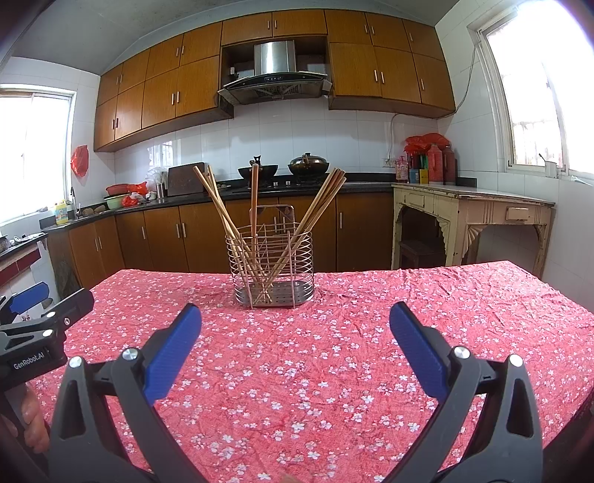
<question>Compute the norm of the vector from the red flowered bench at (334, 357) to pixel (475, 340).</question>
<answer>212 millimeters</answer>
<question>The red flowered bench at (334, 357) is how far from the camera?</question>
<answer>257 millimeters</answer>
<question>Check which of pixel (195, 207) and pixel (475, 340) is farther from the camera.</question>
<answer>pixel (195, 207)</answer>
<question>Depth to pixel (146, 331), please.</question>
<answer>294 millimeters</answer>
